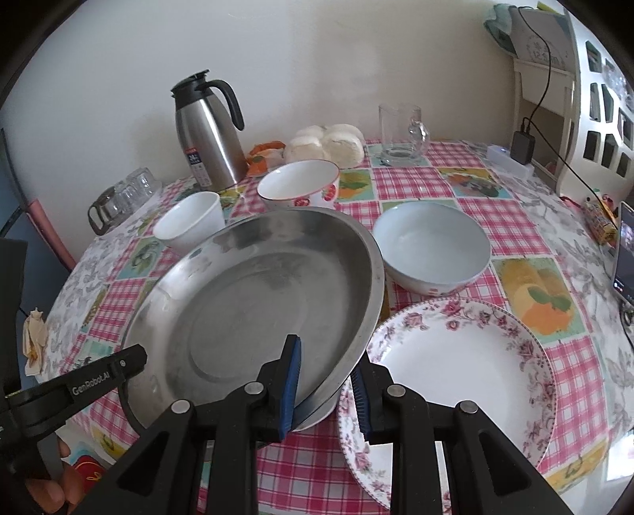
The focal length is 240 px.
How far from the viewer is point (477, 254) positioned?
192 millimetres

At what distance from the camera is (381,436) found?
64mm

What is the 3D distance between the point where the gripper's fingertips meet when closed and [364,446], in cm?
8.8

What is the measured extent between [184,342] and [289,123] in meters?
0.588

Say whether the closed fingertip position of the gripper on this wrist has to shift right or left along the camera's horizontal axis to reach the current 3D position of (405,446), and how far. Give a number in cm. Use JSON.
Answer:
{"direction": "right", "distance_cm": 2.1}

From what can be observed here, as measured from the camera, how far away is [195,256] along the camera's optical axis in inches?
9.34

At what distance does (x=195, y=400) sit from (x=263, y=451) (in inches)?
2.69

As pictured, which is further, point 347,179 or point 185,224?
point 347,179

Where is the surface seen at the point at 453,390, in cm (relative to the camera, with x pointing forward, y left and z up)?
(16.0, -10.6, -8.9)

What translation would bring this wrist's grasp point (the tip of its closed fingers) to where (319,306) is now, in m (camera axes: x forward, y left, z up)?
(0.046, 0.002, 0.017)

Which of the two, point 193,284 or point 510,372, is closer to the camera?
point 510,372

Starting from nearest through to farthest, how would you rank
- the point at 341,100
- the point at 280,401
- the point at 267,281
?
the point at 280,401, the point at 267,281, the point at 341,100

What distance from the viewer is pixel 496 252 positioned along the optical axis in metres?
0.244

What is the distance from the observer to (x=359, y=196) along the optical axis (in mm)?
358

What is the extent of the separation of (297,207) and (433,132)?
54.2cm

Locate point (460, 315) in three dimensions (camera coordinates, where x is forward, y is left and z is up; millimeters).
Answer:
(188, -123, -32)

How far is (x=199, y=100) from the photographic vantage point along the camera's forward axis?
0.343 m

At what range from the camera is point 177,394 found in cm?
15.1

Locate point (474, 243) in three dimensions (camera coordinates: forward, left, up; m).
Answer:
(0.202, -0.150, 0.035)

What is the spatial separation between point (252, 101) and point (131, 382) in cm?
65.4

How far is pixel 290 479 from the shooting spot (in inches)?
5.43

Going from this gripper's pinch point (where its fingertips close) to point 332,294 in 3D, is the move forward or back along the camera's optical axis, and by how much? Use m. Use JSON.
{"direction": "forward", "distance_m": 0.048}

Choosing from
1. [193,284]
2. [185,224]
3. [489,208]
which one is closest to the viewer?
[193,284]

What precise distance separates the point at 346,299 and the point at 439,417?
10.9cm

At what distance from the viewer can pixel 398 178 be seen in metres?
0.376

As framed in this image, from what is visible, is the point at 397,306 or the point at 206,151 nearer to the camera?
the point at 397,306

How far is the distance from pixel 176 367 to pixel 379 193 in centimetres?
35.2
